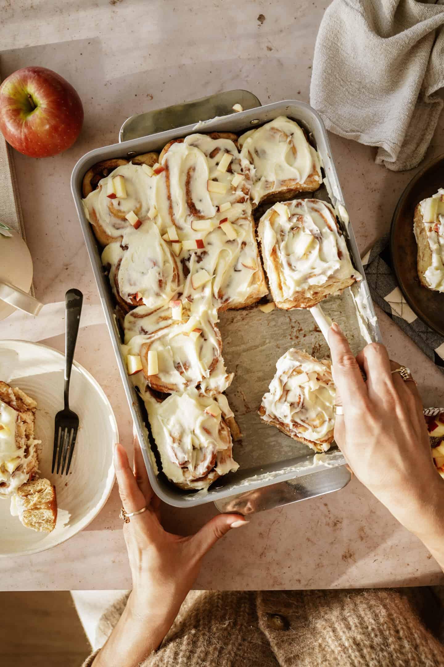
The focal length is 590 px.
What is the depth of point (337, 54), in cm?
56.3
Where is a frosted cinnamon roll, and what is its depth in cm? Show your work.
Pixel: (303, 253)
Edge pixels: (291, 202), (317, 302)
Apparent size = √((317 − 291)² + (302 − 202)²) = 103 px
Real size ≈ 9.4 cm
Distance from the camera = focal length × real size / apparent size = 590 × 9.4 / 103 = 53.8 cm
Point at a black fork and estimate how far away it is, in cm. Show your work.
Pixel: (67, 415)
Edge pixels: (62, 473), (74, 289)
Apparent size = √((74 − 62)² + (473 − 289)²) = 184 px
Real size ≈ 18.0 cm
Distance from the camera = focal length × real size / apparent size = 590 × 18.0 / 184 = 57.7 cm
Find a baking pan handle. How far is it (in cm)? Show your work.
Pixel: (186, 114)
Edge pixels: (120, 131), (254, 95)
Apparent size = √((254 − 120)² + (131 − 95)²) = 139 px
Real size ≈ 13.4 cm
Distance from the camera = focal length × real size / apparent size = 590 × 13.4 / 139 = 56.9 cm
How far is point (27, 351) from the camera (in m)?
0.578
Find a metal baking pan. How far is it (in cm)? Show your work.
Pixel: (248, 333)
Edge pixels: (224, 117), (281, 503)
Apparent size = √((281 − 224)² + (503 − 117)²) = 390 px
Real size ≈ 37.9 cm
Distance from the camera = focal length × real size / apparent size = 590 × 37.9 / 390 = 57.3 cm
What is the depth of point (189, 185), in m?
0.539
